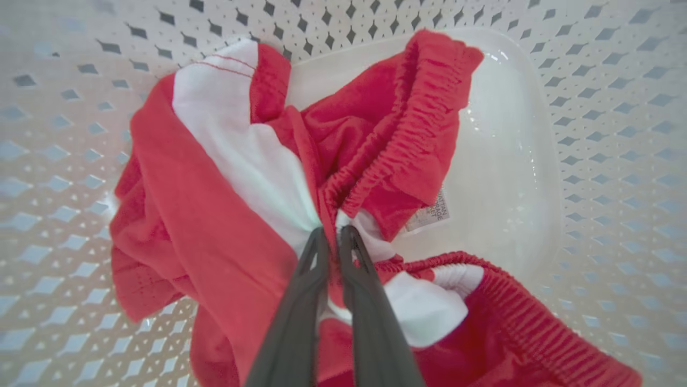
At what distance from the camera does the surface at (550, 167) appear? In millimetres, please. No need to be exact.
158 millimetres.
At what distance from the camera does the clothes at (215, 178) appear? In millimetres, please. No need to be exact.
115 millimetres.
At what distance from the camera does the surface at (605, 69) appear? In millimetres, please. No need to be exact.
112 millimetres.
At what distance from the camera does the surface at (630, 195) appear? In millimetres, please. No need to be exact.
121 millimetres.
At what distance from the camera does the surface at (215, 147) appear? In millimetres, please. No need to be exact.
115 millimetres.
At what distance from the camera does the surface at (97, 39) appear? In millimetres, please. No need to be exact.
79 millimetres.
